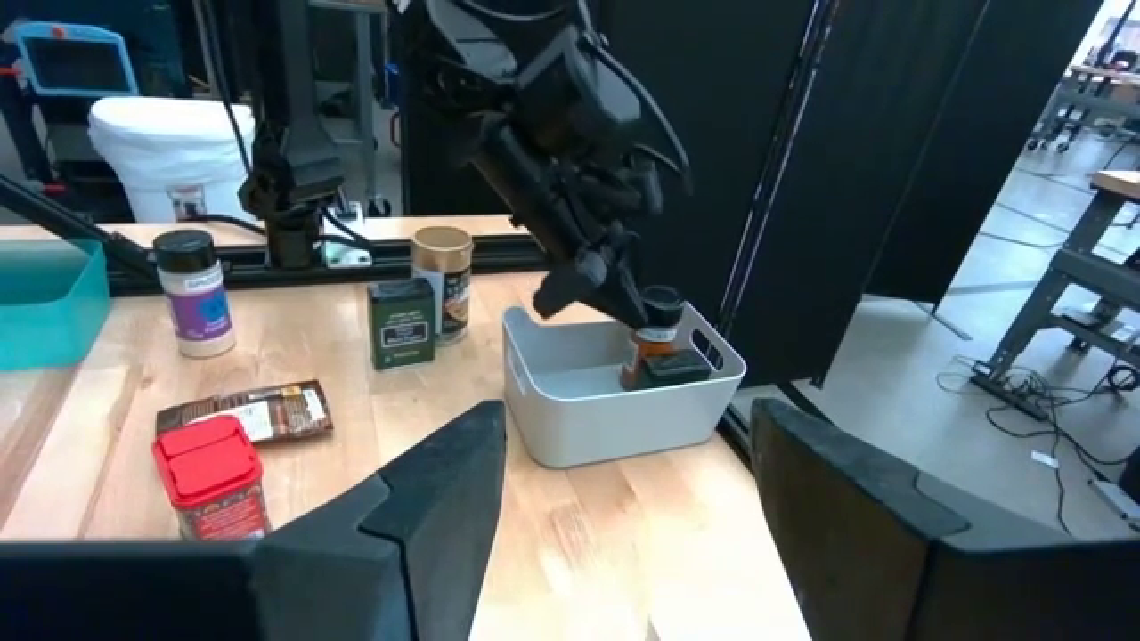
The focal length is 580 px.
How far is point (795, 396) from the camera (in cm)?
204.4
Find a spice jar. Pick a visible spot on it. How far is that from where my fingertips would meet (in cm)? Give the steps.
Where the fingertips would meet: pixel (630, 421), depth ≈ 10.9 cm
Spice jar: pixel (651, 339), depth ≈ 51.0 cm
Forward = object depth - fingertip depth = 51.0 - 10.9 = 40.1 cm
Right of the fingertips ≈ 5.7 cm
Down from the fingertips ≈ -0.5 cm
Total distance = √(forward² + right² + down²) = √(40.1² + 5.7² + (-0.5)²) = 40.5 cm
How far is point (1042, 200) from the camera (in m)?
4.312
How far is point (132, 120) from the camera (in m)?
1.751
